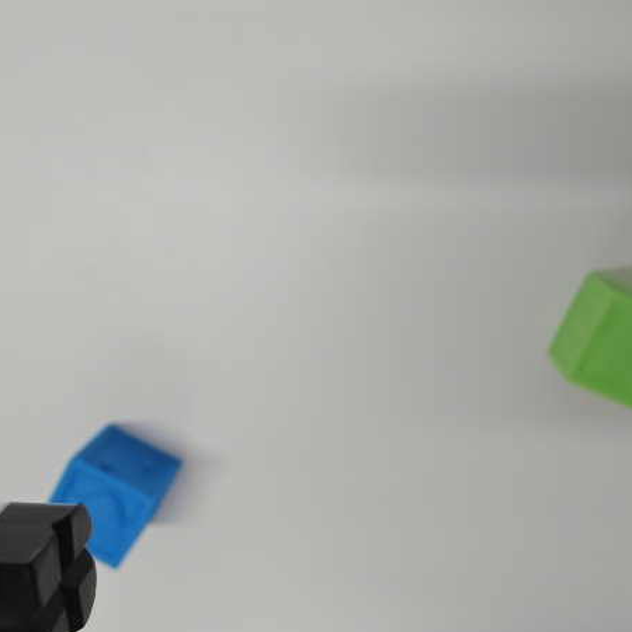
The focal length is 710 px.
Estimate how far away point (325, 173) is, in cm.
41.4
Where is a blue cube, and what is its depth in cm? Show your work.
Pixel: (114, 490)
Opposite edges: (69, 460), (152, 519)
Apparent size = √((152 − 69)² + (519 − 460)²) = 102 px
Physical size ≈ 5.8 cm
Depth = focal length × physical size / apparent size = 710 × 5.8 / 102 = 40.4 cm
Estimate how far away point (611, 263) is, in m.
0.42
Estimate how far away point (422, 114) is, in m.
0.40
